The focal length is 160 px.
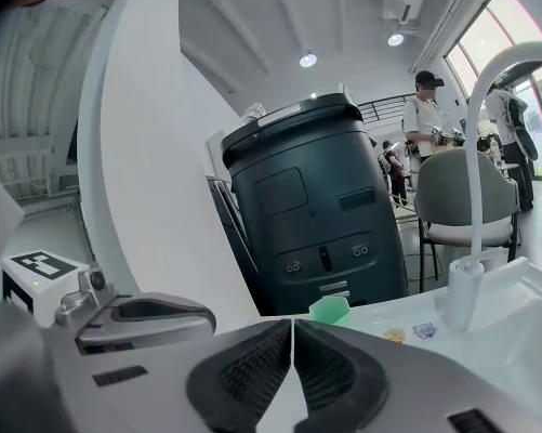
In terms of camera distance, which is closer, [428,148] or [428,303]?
[428,303]

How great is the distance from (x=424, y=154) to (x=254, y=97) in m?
5.82

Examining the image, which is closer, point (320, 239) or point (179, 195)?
point (179, 195)

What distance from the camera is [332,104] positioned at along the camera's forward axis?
0.40 m

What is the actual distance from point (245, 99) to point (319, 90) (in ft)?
8.57

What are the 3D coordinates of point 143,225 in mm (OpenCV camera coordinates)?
(-207, 10, 235)

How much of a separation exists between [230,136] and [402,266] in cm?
73.2

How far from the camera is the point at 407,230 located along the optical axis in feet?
5.60

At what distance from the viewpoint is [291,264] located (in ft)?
1.73

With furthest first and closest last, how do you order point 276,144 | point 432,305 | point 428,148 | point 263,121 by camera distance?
point 428,148, point 276,144, point 263,121, point 432,305

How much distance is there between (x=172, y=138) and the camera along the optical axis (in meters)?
0.34

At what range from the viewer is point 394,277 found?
441 mm

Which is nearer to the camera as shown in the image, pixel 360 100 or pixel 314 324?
pixel 314 324

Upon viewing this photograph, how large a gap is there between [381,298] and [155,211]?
0.68 metres

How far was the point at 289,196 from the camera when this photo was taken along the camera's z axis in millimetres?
505

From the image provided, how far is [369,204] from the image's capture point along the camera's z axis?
1.461 feet

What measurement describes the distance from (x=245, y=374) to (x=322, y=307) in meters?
0.23

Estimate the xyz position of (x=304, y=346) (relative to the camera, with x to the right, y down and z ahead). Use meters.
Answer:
(0.019, 0.079, 0.079)

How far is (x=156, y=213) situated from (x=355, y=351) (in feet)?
1.07

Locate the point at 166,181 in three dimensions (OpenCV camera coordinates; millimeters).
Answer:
(-206, -72, 299)

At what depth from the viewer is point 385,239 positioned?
44.3 centimetres

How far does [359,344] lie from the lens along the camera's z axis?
0.181 ft

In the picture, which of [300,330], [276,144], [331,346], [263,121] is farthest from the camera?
[276,144]
